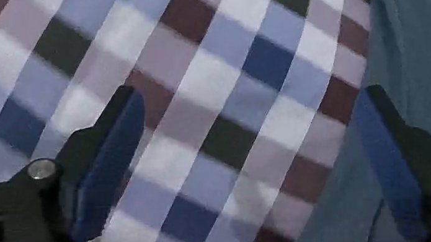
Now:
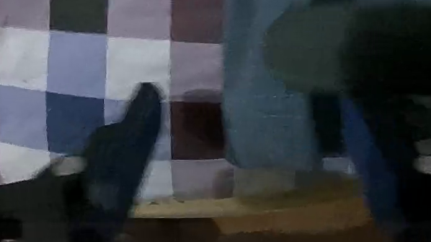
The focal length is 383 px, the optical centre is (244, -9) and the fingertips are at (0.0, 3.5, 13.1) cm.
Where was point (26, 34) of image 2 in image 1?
[178, 147]
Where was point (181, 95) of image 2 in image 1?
[270, 227]
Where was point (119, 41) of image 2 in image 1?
[246, 178]
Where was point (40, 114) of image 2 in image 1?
[165, 206]
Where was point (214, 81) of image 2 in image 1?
[297, 225]
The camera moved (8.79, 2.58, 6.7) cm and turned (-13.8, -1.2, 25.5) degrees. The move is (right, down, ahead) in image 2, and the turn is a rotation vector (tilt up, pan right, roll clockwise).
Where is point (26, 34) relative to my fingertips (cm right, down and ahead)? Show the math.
Same point in image 1: (178, 147)
Lens distortion: too large to triangulate
Estimated depth: about 13.5 cm
Right of the camera: about -8.8 cm
Down from the camera: about 1.7 cm
Offset = (right, down, depth) - fingertips = (-8.8, 1.7, 13.5) - (0.0, 3.5, 13.1) = (-8.8, -1.8, 0.4) cm
Would closing now pinch that exact spot? no
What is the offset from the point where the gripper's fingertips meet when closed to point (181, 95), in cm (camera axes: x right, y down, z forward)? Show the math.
Same point in image 1: (270, 227)
Lens distortion: too large to triangulate
Estimated depth: about 14.1 cm
Right of the camera: about -2.4 cm
Down from the camera: about 4.0 cm
Offset = (right, down, depth) - fingertips = (-2.4, 4.0, 14.1) - (0.0, 3.5, 13.1) = (-2.4, 0.5, 1.0) cm
Would closing now pinch that exact spot? maybe
